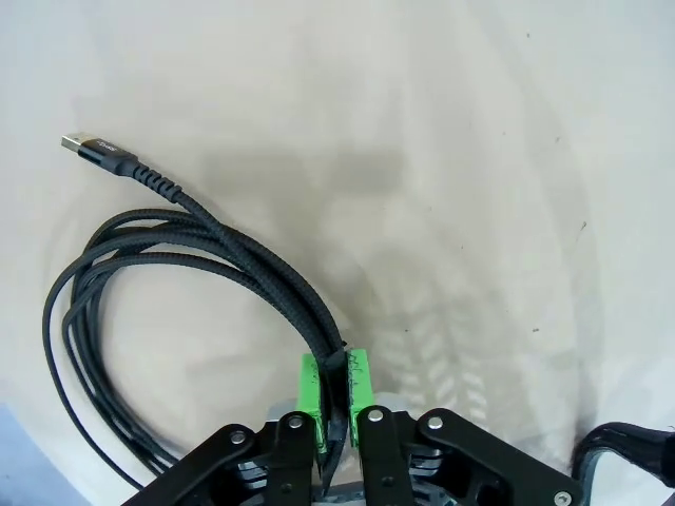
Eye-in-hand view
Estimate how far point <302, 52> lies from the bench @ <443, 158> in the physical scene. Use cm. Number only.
7

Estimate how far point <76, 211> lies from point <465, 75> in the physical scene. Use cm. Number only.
17

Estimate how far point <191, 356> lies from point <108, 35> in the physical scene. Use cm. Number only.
15

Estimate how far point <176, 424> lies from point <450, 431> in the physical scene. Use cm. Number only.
16

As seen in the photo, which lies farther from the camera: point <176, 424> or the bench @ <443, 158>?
point <176, 424>

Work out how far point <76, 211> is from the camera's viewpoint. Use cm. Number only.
14

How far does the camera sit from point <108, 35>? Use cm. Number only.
11

